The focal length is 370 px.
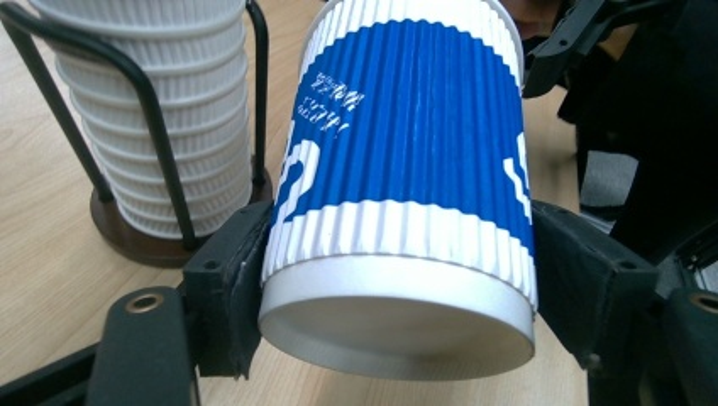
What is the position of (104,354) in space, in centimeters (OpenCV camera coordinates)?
(-3.7, 2.2, 5.2)

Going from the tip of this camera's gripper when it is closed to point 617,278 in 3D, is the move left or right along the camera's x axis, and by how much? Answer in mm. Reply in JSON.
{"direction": "right", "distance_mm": 36}

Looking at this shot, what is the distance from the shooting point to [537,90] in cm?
14.5

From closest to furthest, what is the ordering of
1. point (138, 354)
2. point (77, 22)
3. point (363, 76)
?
1. point (138, 354)
2. point (363, 76)
3. point (77, 22)

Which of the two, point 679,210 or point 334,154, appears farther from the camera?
point 679,210

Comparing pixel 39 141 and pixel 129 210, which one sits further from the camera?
pixel 39 141

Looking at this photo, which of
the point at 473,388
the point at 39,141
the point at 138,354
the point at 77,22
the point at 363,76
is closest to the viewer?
the point at 138,354

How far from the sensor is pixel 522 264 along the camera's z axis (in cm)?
6.6

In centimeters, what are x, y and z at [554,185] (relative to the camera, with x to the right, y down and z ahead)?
(17.9, -1.7, 33.6)

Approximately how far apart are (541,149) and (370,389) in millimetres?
298

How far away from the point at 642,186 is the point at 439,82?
0.448m

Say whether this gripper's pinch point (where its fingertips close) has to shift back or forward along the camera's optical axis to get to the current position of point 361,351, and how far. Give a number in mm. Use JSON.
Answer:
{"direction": "back", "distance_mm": 32}

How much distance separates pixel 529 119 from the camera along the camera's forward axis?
41.0 centimetres

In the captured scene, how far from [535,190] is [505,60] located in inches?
10.76

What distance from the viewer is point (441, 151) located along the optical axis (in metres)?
0.066

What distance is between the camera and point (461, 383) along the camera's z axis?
0.646 ft

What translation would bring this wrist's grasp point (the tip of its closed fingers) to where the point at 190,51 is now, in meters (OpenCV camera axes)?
(-0.075, -0.066, 0.028)

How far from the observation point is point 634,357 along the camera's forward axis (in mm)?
68

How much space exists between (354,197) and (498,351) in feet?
0.135

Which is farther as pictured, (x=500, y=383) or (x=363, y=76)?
(x=500, y=383)

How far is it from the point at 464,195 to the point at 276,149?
0.251 m

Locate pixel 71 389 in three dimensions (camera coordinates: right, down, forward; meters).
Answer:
(-0.044, 0.029, 0.056)

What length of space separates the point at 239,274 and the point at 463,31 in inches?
2.73

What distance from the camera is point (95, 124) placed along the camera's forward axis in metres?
0.157

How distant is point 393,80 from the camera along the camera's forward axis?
0.073 m

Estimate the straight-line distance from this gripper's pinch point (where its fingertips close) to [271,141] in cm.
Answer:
21.5

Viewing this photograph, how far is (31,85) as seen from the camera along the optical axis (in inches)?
11.53
